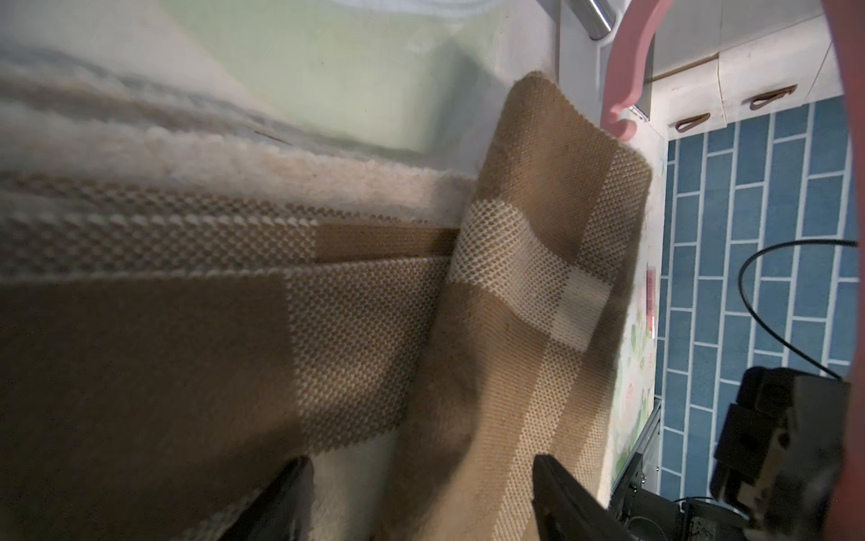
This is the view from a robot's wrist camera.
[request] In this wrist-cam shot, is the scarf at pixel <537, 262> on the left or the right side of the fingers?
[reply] Right, judging by the image.
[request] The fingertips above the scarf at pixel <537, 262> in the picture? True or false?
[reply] False.
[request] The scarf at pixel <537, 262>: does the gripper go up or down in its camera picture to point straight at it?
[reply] Up, as the camera sees it.
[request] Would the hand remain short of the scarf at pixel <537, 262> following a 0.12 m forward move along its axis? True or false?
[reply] false
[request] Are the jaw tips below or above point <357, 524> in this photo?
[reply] In the photo, the jaw tips are above point <357, 524>.
